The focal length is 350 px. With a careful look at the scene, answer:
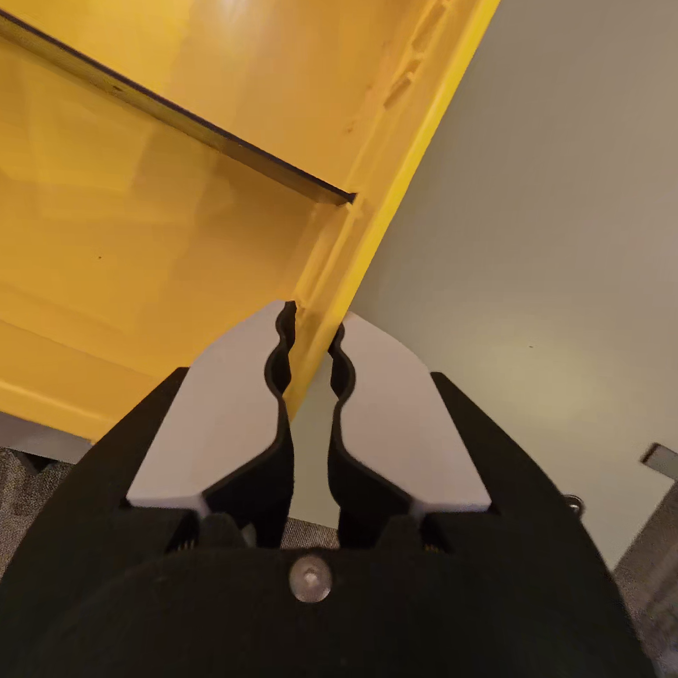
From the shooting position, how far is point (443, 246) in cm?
21.9

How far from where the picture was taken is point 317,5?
0.557ft

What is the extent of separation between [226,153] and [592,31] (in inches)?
8.17

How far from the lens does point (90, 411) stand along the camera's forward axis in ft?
0.493

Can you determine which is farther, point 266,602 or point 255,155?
point 255,155

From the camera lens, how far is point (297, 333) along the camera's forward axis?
14.3 centimetres

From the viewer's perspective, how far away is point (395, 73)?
0.163 metres

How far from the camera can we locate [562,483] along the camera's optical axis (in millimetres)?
286

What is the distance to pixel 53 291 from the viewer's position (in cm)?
18.1

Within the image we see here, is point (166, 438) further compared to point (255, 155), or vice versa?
point (255, 155)

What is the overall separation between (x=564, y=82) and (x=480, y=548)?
0.251 meters

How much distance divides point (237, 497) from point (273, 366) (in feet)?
0.123

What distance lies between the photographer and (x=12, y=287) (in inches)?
6.92

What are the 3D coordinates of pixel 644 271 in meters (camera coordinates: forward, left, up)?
(0.248, -0.196, 0.044)

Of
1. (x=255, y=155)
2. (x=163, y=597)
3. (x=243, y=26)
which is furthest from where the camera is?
(x=243, y=26)

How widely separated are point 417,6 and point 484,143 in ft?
0.244

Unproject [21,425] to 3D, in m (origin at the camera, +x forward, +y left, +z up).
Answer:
(0.199, 0.195, -0.053)

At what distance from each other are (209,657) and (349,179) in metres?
0.179

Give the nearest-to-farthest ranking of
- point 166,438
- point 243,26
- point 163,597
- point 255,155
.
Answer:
point 163,597 < point 166,438 < point 255,155 < point 243,26

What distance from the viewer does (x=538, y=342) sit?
9.80 inches

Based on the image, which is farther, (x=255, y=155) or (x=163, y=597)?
(x=255, y=155)

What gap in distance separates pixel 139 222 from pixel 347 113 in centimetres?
12.5

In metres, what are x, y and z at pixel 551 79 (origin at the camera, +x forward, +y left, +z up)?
(0.205, -0.115, 0.144)
